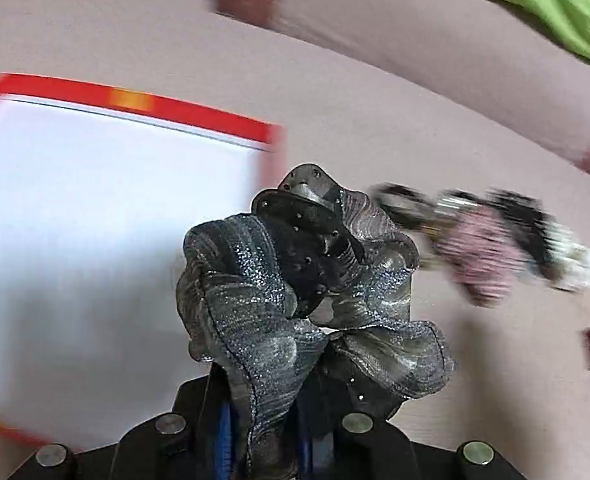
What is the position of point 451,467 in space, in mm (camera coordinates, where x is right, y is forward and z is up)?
(33, 67, -46)

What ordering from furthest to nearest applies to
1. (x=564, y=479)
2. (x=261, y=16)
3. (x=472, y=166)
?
(x=261, y=16), (x=472, y=166), (x=564, y=479)

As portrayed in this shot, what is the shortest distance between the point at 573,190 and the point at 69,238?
69.2 cm

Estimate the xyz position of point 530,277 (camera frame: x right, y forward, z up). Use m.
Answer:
(0.256, 0.368, -0.038)

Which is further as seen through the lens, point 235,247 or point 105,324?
point 105,324

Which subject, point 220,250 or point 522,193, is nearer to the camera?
point 220,250

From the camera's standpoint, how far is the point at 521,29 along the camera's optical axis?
49.3 centimetres

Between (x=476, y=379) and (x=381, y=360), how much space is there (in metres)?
0.223

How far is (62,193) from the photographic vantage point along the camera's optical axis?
244 millimetres

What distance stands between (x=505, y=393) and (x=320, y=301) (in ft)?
0.856

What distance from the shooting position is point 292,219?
0.391ft

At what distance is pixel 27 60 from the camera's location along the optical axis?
12.64 inches

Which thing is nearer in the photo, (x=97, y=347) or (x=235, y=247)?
(x=235, y=247)

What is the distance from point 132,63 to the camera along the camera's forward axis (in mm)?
364

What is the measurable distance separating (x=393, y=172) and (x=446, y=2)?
0.330m

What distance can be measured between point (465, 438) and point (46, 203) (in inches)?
13.58

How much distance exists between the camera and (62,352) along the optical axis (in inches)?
7.34

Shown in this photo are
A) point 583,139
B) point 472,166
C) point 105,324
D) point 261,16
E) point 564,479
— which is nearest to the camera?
point 105,324

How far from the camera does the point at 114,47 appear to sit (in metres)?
0.372

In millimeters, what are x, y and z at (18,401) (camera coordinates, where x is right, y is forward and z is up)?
(-148, 161, -87)

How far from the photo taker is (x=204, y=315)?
3.61 inches

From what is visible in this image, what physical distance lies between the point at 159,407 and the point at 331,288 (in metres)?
0.138

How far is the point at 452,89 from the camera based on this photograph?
1.855 ft
